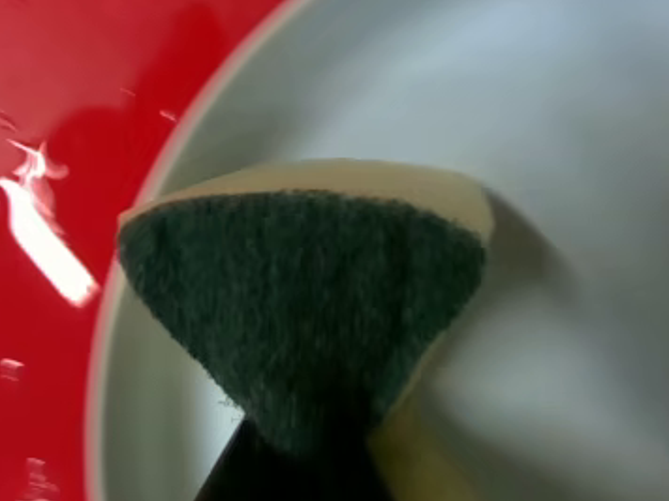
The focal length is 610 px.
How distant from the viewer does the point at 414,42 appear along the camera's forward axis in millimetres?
117

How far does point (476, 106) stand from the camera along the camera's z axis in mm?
120

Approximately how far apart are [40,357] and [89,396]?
0.52 inches

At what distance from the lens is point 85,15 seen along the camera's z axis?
120mm

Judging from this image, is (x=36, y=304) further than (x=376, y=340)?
Yes

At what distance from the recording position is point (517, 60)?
11.9cm

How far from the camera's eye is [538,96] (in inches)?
4.72

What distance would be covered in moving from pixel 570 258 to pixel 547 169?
0.058 ft

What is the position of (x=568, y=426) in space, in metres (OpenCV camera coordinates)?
(0.044, 0.033, 0.119)

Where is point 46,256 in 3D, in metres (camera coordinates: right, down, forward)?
(-0.058, 0.001, 0.119)

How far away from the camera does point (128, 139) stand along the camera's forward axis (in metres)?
0.119

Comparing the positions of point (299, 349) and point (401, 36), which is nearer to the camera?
point (299, 349)

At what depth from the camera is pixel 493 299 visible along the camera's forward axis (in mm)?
120

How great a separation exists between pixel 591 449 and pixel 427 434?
31mm

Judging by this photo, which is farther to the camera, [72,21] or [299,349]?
[72,21]

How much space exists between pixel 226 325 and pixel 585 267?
71 millimetres

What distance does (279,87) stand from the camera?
0.374ft

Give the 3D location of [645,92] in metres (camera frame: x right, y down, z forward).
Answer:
(0.059, -0.030, 0.118)

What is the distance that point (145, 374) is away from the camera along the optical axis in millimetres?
117

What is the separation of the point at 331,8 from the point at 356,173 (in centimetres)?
3.2

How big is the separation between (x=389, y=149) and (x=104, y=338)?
66 mm
